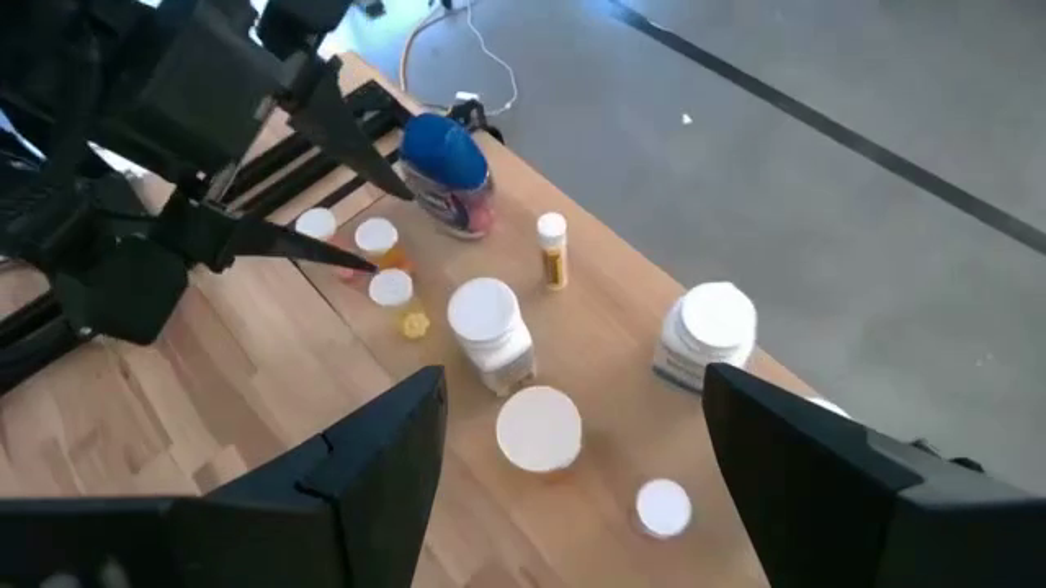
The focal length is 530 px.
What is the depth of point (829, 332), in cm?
139.2
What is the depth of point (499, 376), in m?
0.322
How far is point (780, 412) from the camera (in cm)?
8.1
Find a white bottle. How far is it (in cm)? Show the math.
Position in the image: (484, 316)
Endpoints: (464, 350), (522, 321)
Apparent size = √((522 - 464)² + (350 - 321)²) = 65 px
Actual size ≈ 3.6 cm
Distance from the camera = focal length × actual size / apparent size = 530 × 3.6 / 65 = 29.4 cm
